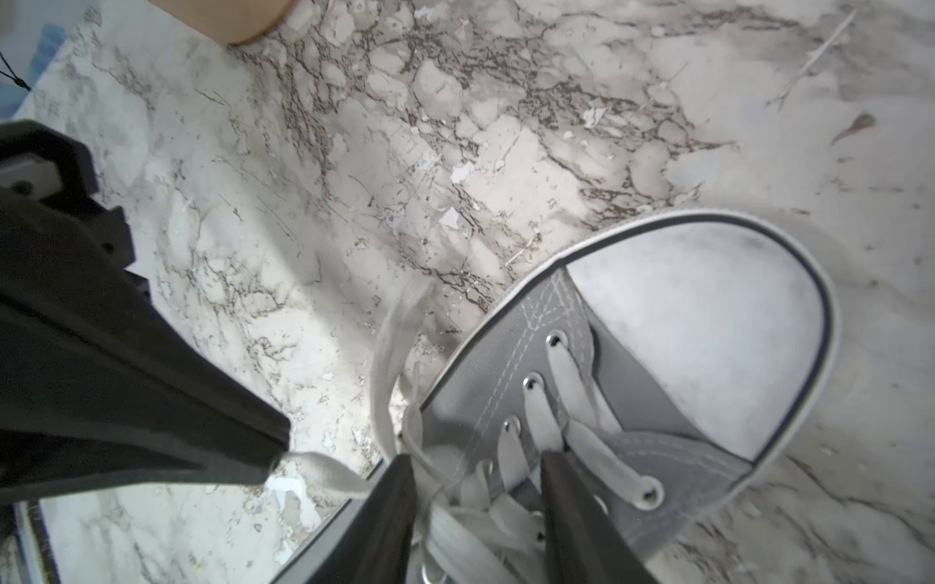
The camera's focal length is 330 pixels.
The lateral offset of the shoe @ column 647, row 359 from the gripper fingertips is 4.9 cm to the right.
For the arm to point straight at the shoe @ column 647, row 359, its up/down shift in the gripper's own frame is 3.1 cm up.
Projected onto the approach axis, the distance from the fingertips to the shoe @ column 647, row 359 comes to 1.2 cm.
